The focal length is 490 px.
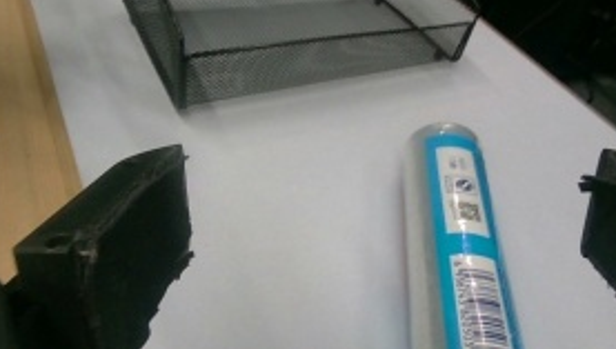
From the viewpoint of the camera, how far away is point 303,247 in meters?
0.325

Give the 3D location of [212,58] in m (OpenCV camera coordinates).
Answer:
(-0.071, -0.087, 0.363)

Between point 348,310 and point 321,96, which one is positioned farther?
point 321,96

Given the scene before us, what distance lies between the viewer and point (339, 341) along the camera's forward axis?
0.286 meters

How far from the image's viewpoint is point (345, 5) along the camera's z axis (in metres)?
0.572

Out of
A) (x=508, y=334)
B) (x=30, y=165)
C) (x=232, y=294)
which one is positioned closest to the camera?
(x=508, y=334)

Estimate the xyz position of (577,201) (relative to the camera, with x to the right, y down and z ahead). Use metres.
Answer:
(0.234, 0.023, 0.407)

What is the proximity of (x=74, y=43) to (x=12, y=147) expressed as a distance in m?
0.122

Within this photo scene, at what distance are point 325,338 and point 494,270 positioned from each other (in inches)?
4.10

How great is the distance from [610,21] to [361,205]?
185.7 cm

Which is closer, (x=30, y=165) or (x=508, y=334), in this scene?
(x=508, y=334)

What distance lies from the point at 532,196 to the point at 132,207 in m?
0.396

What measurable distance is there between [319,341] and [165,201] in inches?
8.90

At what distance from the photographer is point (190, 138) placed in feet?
1.227

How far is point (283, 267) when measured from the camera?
31.2 cm

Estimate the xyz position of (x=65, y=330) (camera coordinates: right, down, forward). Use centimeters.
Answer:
(-3.0, 1.9, 6.3)

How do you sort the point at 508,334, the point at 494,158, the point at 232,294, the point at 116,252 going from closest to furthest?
the point at 116,252, the point at 508,334, the point at 232,294, the point at 494,158

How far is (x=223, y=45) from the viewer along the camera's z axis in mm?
474

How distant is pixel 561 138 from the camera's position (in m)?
0.466

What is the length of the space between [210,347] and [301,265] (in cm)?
7.6

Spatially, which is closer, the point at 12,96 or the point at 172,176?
the point at 172,176

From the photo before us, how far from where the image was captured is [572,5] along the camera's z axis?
1491 mm

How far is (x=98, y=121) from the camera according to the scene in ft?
1.213
